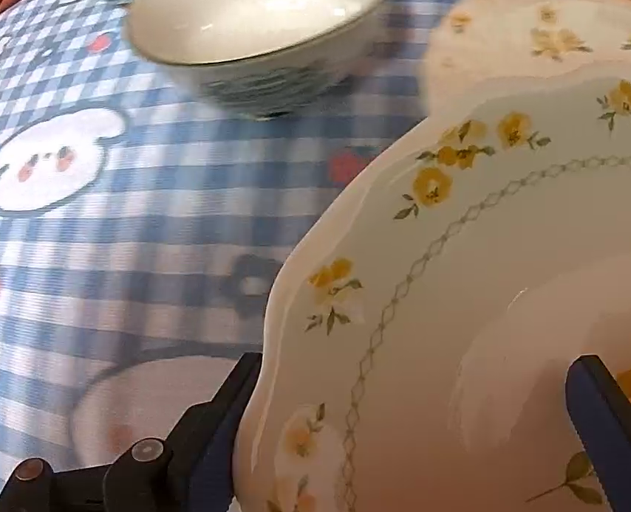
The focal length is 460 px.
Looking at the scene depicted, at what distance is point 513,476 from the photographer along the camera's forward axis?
0.340ft

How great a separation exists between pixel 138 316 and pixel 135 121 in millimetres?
118

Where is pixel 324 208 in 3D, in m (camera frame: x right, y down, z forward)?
(0.004, -0.021, 0.203)

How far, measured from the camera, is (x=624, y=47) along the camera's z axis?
0.201 m

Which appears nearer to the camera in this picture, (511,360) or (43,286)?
(511,360)

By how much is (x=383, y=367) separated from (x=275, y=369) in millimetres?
29

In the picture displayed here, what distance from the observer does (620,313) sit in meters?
0.106

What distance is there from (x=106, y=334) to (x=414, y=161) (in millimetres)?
167

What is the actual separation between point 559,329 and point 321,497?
7.6 cm

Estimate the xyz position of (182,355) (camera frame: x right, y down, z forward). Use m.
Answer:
(-0.059, 0.042, 0.188)

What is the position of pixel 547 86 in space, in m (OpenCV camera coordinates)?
(0.058, -0.044, 0.099)

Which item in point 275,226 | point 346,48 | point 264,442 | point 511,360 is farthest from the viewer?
point 275,226

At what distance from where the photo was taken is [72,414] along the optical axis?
7.29 inches

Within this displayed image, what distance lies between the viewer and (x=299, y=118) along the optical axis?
0.227 m

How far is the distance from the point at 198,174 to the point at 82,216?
0.237 feet

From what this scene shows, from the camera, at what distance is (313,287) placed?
9.6 cm

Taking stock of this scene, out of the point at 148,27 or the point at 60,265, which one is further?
the point at 60,265

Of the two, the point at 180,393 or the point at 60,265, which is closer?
the point at 180,393

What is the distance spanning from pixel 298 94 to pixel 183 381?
0.422 feet

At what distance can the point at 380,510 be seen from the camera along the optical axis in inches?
3.96

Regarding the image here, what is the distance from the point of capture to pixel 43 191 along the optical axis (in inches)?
9.41

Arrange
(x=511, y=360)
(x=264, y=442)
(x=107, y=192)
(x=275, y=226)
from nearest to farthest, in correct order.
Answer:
(x=264, y=442), (x=511, y=360), (x=275, y=226), (x=107, y=192)

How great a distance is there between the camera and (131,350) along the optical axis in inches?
7.57
